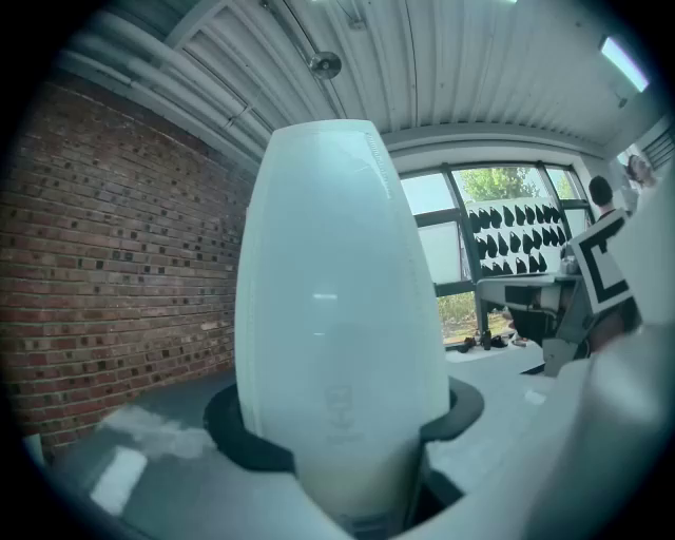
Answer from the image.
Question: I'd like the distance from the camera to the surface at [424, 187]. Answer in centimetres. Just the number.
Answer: 167.9

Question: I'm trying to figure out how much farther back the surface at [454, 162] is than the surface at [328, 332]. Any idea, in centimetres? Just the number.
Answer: 139.3

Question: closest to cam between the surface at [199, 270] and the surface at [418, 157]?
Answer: surface at [199, 270]

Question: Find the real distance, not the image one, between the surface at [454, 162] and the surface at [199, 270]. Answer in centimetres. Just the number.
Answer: 270.4

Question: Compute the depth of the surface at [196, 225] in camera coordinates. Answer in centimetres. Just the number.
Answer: 83.2

